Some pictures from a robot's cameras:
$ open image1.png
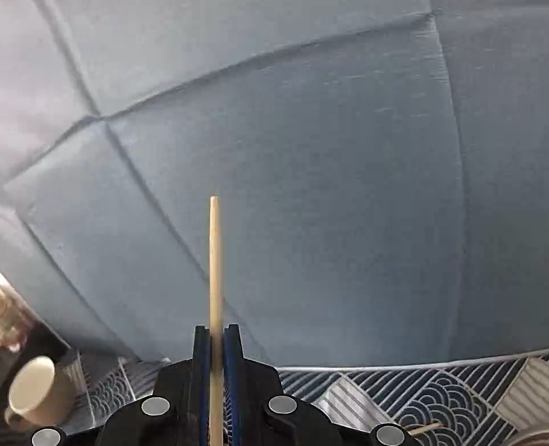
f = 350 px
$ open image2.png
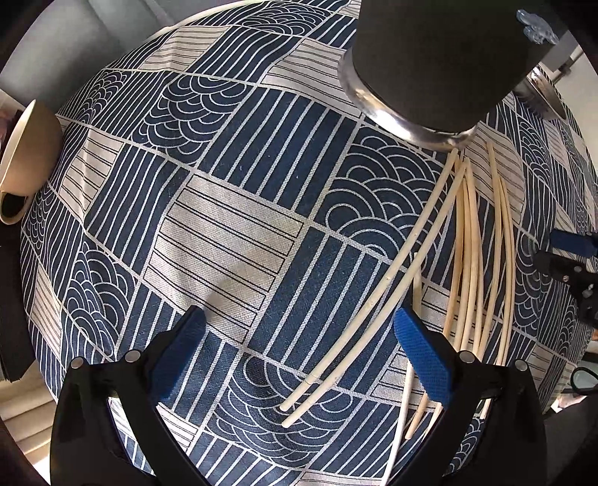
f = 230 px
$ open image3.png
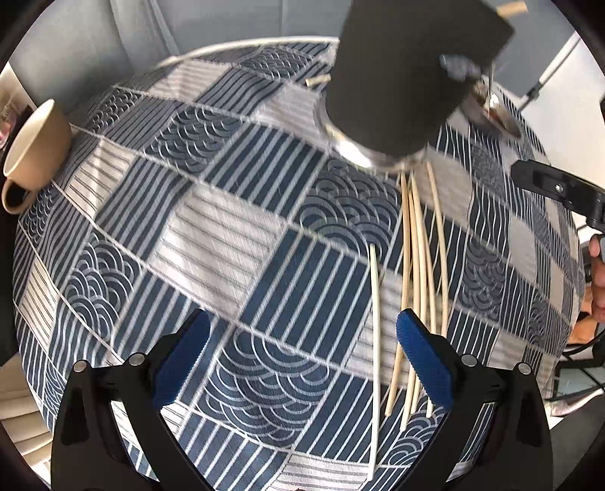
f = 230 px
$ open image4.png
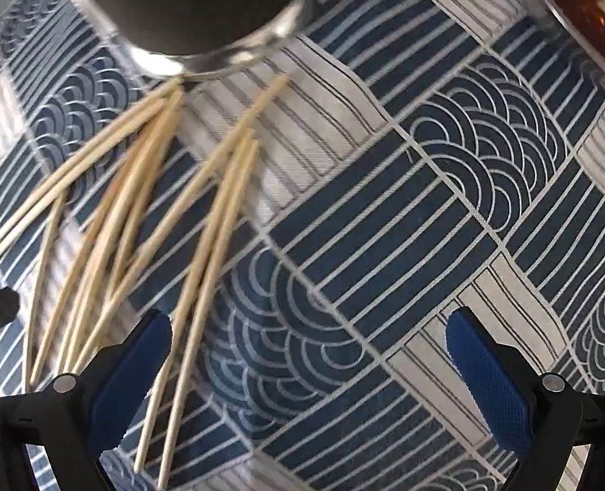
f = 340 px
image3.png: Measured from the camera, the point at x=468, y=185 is 19.7 cm away.
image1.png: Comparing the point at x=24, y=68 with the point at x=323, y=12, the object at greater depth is the point at x=24, y=68.
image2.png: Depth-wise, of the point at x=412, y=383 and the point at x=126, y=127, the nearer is the point at x=412, y=383.
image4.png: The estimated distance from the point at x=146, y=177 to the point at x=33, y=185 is 8.3 cm.
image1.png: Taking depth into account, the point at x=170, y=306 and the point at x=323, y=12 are 29.4 cm apart.
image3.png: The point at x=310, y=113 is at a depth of 19.2 cm.
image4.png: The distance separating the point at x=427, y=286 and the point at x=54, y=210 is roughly 19.0 cm.
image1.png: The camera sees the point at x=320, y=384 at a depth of 34.7 cm.
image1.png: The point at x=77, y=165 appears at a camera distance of 23.9 cm.
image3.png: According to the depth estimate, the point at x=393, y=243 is 16.5 cm from the camera.
